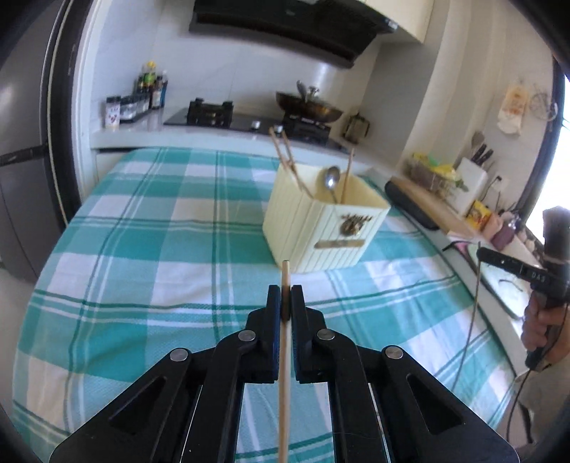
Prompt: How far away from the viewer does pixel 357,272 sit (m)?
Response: Approximately 0.368 metres.

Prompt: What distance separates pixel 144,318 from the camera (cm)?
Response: Pixel 144,318 sits about 20.1 centimetres away.

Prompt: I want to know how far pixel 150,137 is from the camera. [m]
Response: 0.528 metres.

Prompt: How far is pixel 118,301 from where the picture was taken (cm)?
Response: Somewhere near 20.3 centimetres.

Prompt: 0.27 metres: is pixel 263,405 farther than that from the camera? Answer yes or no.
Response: No.

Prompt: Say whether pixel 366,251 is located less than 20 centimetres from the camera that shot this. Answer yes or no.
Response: No.

